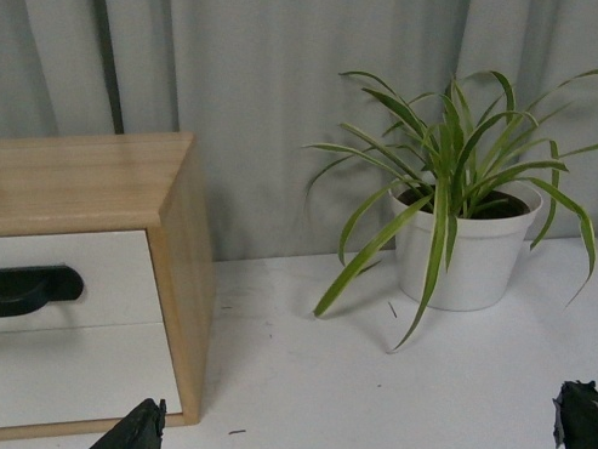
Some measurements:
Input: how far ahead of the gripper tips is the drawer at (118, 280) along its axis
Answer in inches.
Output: 9.5
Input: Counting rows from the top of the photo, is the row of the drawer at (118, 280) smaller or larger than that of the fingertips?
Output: smaller
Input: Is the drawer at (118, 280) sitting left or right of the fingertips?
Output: left
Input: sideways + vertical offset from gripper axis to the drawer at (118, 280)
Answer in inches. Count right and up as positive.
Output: -5.7, -4.1
